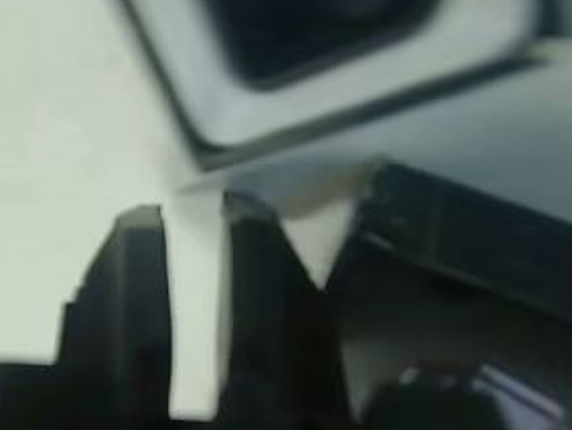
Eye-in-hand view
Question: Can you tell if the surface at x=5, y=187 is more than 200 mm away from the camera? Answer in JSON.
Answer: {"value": false}

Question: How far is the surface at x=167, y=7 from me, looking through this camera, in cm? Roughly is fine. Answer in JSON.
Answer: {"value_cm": 8}

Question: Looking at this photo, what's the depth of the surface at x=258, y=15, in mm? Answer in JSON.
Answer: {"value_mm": 75}

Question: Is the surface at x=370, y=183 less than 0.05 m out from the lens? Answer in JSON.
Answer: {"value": false}

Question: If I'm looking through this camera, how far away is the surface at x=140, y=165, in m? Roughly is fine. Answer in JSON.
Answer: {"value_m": 0.11}

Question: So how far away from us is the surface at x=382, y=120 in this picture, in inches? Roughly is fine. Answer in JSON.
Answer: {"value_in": 4}

